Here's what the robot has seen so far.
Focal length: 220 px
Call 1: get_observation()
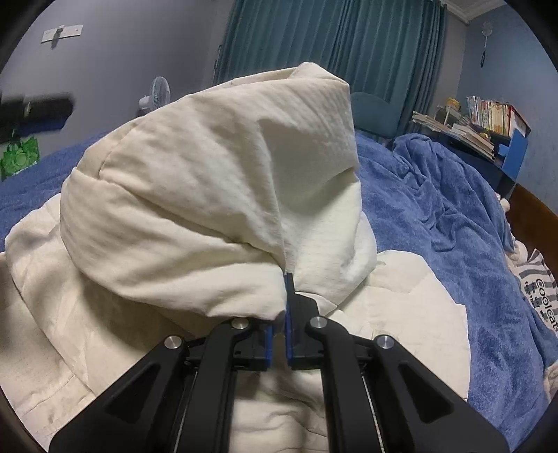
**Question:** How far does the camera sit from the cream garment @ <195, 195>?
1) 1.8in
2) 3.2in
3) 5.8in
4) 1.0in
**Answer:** 2) 3.2in

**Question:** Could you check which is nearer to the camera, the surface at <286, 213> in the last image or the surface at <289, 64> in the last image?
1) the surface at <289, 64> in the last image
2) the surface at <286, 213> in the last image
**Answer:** 2) the surface at <286, 213> in the last image

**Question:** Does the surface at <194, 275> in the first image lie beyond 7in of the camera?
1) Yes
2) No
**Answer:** 2) No

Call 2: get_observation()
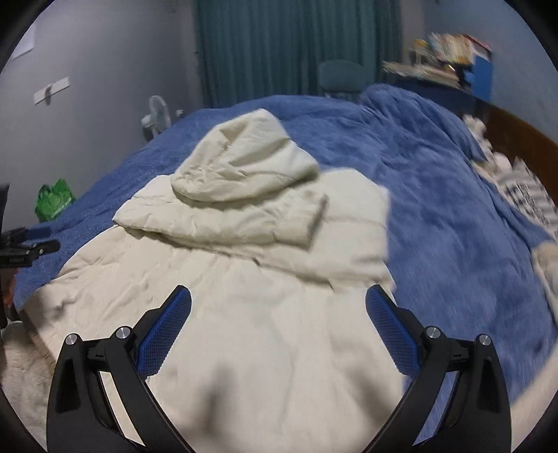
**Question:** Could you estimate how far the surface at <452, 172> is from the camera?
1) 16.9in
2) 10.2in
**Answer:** 1) 16.9in

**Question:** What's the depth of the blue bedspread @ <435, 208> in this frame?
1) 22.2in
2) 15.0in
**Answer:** 2) 15.0in

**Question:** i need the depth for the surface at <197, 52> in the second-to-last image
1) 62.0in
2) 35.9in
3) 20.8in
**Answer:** 1) 62.0in

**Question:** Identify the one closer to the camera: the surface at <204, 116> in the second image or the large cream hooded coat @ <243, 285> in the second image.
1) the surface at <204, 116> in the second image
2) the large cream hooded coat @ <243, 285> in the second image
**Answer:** 2) the large cream hooded coat @ <243, 285> in the second image

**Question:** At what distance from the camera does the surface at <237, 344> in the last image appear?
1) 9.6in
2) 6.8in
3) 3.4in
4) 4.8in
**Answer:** 2) 6.8in

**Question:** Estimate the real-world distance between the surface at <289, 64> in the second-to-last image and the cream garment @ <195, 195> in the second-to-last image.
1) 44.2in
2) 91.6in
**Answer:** 2) 91.6in

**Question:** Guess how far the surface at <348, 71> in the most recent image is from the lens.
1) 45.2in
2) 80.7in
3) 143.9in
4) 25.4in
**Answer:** 1) 45.2in

